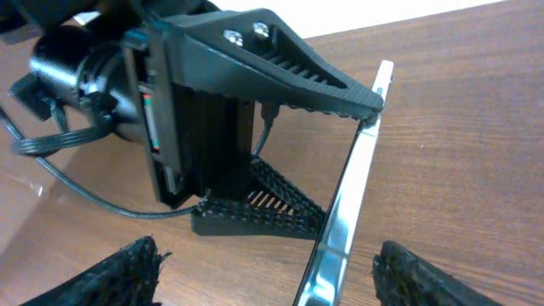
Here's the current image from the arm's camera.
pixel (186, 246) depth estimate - 39.5 centimetres
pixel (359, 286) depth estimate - 27.4 centimetres
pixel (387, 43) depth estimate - 44.8 centimetres
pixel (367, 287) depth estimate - 27.0 centimetres
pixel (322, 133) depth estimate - 40.4 centimetres
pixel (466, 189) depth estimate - 28.2 centimetres
